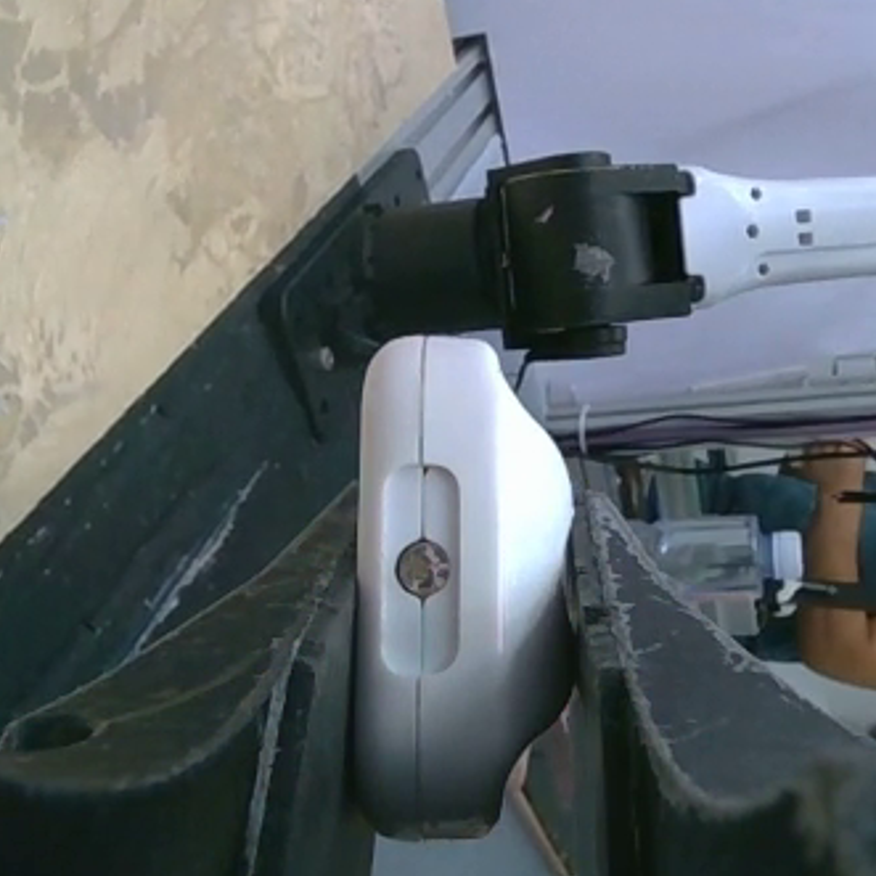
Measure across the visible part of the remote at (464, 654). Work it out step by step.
Actual size ≈ 4.8 cm
Opposite edges: (460, 836), (471, 341)
Size in pixels = sqrt((471 - 460)^2 + (836 - 341)^2) = 495 px
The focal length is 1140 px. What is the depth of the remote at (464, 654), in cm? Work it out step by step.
Depth = focal length * actual size / size in pixels = 1140 * 4.8 / 495 = 11.1 cm
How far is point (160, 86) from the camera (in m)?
0.385
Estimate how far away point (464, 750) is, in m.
0.106
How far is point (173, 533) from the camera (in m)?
0.371
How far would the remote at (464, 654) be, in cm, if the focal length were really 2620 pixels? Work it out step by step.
Depth = focal length * actual size / size in pixels = 2620 * 4.8 / 495 = 25.4 cm
